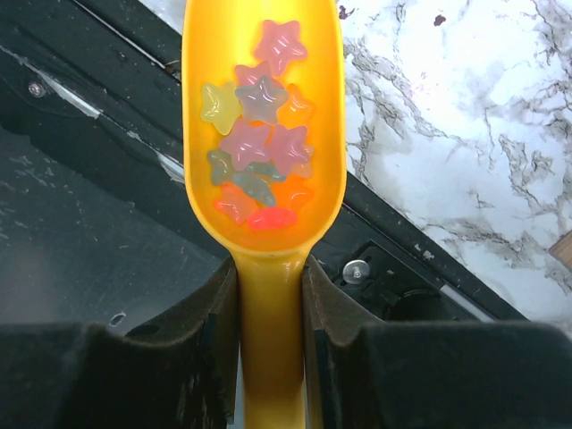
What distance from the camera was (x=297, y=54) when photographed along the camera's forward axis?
0.441ft

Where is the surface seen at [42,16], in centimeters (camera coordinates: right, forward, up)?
(-19.0, 26.7, 15.4)

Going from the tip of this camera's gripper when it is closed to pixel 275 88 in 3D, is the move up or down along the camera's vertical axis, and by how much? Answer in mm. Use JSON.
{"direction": "up", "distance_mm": 69}

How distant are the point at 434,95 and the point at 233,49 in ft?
0.761

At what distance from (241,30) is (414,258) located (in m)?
0.319

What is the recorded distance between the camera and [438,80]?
301 mm

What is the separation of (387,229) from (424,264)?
0.066 meters

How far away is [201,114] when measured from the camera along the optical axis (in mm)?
130

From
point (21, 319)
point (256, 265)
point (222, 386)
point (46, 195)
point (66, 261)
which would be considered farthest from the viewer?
point (21, 319)

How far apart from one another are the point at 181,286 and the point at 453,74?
0.333 metres

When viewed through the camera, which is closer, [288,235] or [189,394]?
[189,394]

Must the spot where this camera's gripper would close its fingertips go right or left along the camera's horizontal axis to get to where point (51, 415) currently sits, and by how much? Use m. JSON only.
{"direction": "left", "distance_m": 0.016}

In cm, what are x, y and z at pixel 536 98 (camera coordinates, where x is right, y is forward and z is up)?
(22.3, 31.1, 10.6)

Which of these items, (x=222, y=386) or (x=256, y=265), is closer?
(x=222, y=386)

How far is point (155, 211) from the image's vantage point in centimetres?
33.7

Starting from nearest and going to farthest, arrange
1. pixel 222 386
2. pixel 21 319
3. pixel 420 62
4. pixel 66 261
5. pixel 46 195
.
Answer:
pixel 222 386 → pixel 420 62 → pixel 46 195 → pixel 66 261 → pixel 21 319

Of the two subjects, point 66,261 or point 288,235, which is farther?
point 66,261

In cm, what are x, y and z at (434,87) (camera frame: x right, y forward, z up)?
(12.7, 30.3, 11.3)

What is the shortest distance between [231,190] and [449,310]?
0.357 m

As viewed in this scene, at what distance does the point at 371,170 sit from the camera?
333mm

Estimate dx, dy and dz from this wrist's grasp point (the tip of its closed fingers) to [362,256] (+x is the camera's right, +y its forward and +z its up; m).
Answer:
(0.084, 0.222, -0.023)

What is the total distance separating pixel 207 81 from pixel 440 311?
32.5 cm

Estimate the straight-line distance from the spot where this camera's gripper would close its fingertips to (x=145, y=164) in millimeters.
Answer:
219

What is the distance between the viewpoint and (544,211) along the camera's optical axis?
0.361 meters

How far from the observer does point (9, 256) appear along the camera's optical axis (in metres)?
0.351

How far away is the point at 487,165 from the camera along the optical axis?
33.7 centimetres

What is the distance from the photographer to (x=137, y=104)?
11.72 inches
